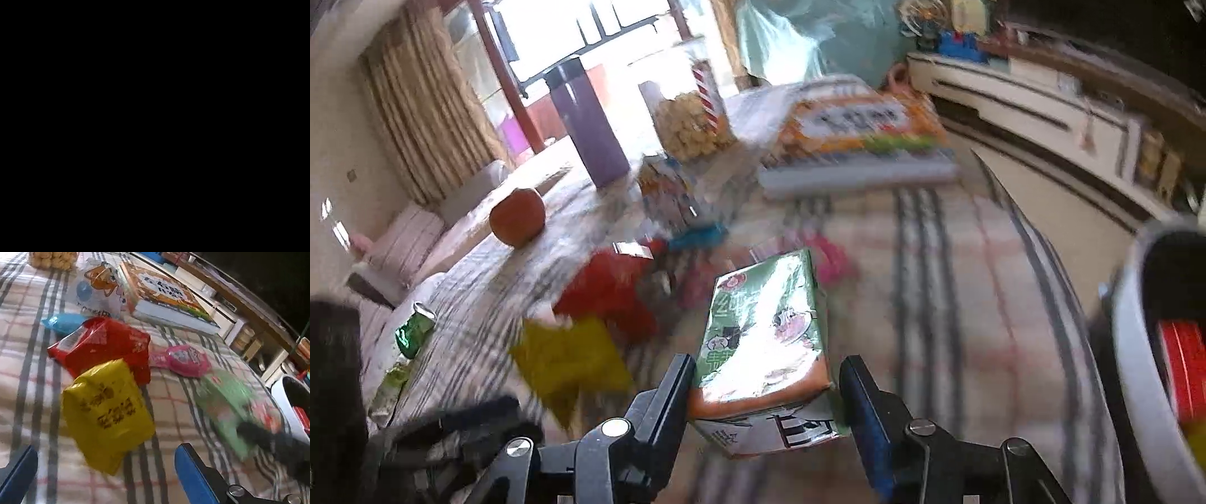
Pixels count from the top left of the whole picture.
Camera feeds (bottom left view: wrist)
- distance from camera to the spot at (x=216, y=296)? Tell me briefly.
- Roughly 148.3 centimeters.
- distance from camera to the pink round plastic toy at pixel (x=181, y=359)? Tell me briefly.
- Roughly 24.8 centimeters.
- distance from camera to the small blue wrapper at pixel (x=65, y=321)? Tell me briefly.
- Roughly 19.8 centimeters.
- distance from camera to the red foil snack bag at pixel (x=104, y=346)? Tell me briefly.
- Roughly 15.8 centimeters.
